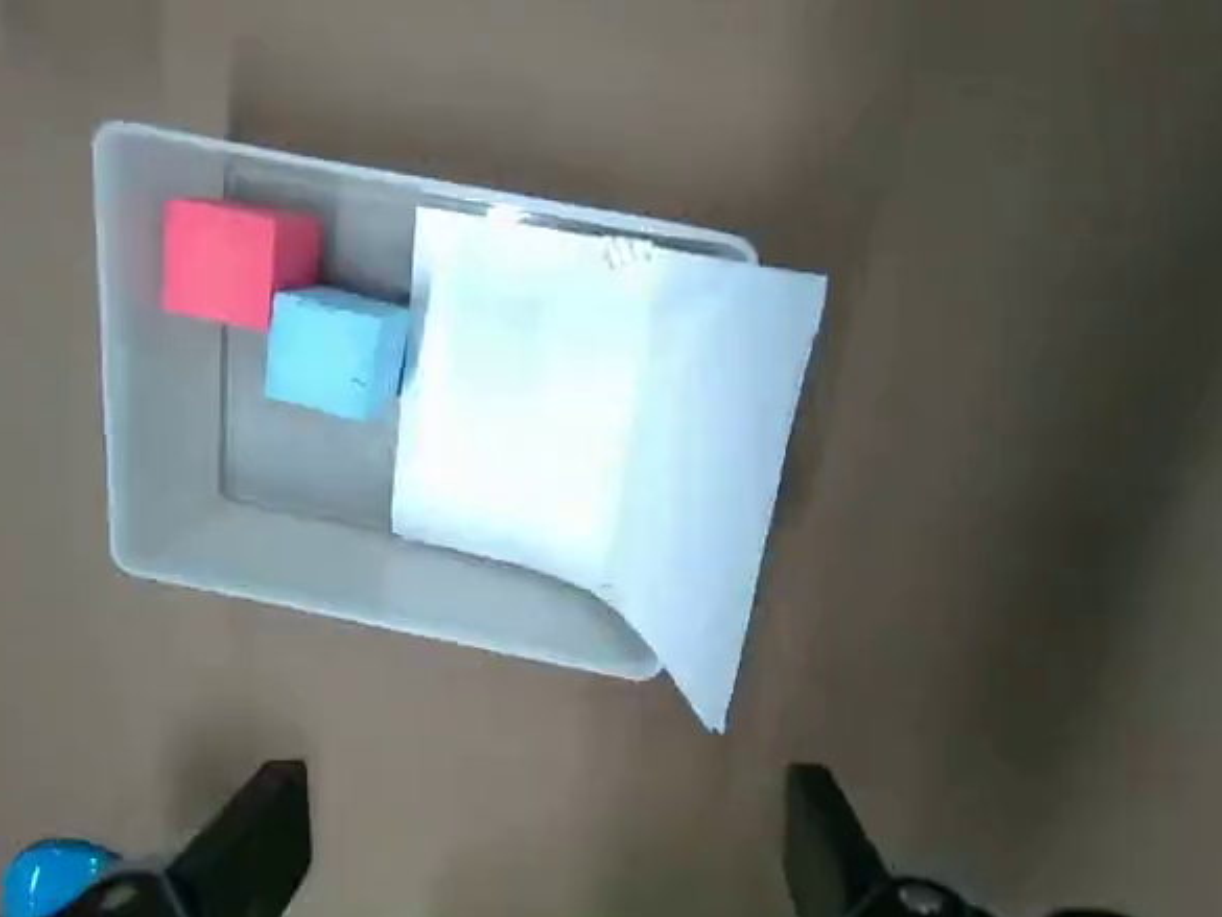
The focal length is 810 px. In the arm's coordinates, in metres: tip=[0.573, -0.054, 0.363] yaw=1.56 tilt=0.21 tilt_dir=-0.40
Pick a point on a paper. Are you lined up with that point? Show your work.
Paper: at (598, 406)
Where the gripper would land: (638, 407)
Gap right in the image ~ -0.024 m
Gap up in the image ~ 0.001 m
Image right, in the arm's axes = (cos(yaw), sin(yaw)) = (cos(1.56), sin(1.56)) = (0.011, 1.000)
Image up, in the arm's axes = (-sin(yaw), cos(yaw)) = (-1.000, 0.011)
Move = gap right * image right + gap up * image up = -0.024 * (0.011, 1.000) + 0.001 * (-1.000, 0.011) = (-0.001, -0.024) m
Target = tip + move = (0.573, -0.054) + (-0.001, -0.024) = (0.572, -0.078) m
Length of the move = sqrt((-0.001)**2 + (-0.024)**2) = 0.024 m
Lined up (within 0.02 m)? 0.024 >= 0.02, so no
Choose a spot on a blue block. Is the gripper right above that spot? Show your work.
Blue block: at (337, 343)
Where the gripper would land: (638, 407)
Gap right in the image ~ -0.163 m
Gap up in the image ~ 0.046 m
Image right, in the arm's axes = (cos(yaw), sin(yaw)) = (cos(1.56), sin(1.56)) = (0.011, 1.000)
Image up, in the arm's axes = (-sin(yaw), cos(yaw)) = (-1.000, 0.011)
Move = gap right * image right + gap up * image up = -0.163 * (0.011, 1.000) + 0.046 * (-1.000, 0.011) = (-0.048, -0.162) m
Target = tip + move = (0.573, -0.054) + (-0.048, -0.162) = (0.525, -0.216) m
Length of the move = sqrt((-0.048)**2 + (-0.162)**2) = 0.169 m
Lined up (within 0.02 m)? 0.169 >= 0.02, so no
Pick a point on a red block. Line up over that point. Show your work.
Red block: at (230, 251)
Where the gripper would land: (638, 407)
Gap right in the image ~ -0.216 m
Gap up in the image ~ 0.096 m
Image right, in the arm's axes = (cos(yaw), sin(yaw)) = (cos(1.56), sin(1.56)) = (0.011, 1.000)
Image up, in the arm's axes = (-sin(yaw), cos(yaw)) = (-1.000, 0.011)
Move = gap right * image right + gap up * image up = -0.216 * (0.011, 1.000) + 0.096 * (-1.000, 0.011) = (-0.098, -0.215) m
Target = tip + move = (0.573, -0.054) + (-0.098, -0.215) = (0.475, -0.269) m
Length of the move = sqrt((-0.098)**2 + (-0.215)**2) = 0.236 m
Lined up to begin with (within 0.02 m)? 0.236 >= 0.02, so no
